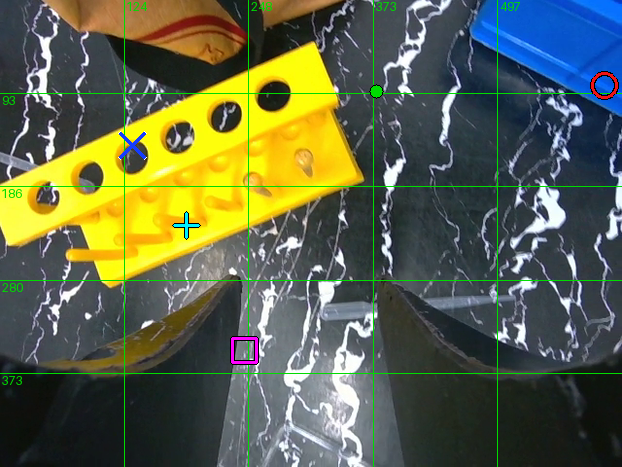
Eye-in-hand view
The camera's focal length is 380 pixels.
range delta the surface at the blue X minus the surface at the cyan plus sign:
52 mm
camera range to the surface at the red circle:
275 mm
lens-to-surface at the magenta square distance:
319 mm
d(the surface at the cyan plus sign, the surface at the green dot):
185 mm
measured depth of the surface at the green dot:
312 mm
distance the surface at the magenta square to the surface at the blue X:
201 mm
